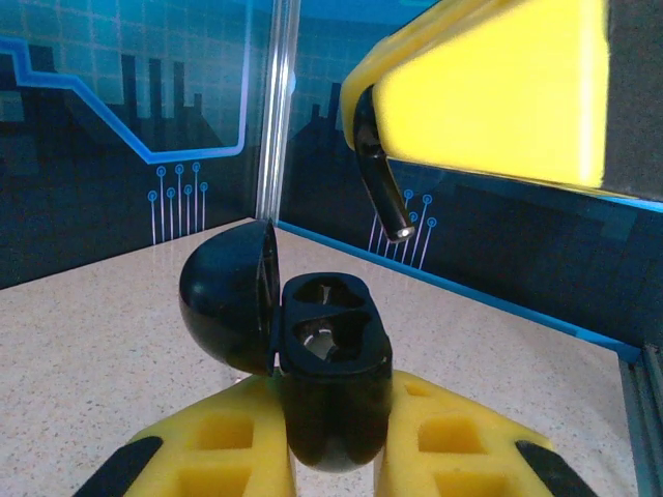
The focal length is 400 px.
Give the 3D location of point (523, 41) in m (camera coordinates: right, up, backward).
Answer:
(0.030, 0.032, -0.062)

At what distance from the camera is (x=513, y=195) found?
653 mm

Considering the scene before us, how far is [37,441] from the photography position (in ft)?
1.058

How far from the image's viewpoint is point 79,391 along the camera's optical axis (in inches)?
14.75

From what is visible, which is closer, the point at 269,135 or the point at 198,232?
the point at 198,232

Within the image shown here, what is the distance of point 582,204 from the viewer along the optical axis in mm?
606

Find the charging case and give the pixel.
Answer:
(334,357)

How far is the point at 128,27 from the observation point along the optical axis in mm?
547

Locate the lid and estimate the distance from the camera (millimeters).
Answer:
(228,300), 63 millimeters

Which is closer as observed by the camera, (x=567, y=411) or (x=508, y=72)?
(x=508, y=72)

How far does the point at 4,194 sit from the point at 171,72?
11.45 inches

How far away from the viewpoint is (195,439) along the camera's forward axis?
0.062 meters

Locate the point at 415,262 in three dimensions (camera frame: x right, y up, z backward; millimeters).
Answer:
(162, -28, -774)

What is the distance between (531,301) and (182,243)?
61.1cm

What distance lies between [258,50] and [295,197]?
298mm

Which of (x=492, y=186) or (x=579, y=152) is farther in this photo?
(x=492, y=186)

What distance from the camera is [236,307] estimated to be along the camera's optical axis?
0.062 m

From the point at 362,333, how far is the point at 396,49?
6.2cm

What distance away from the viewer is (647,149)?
0.228ft
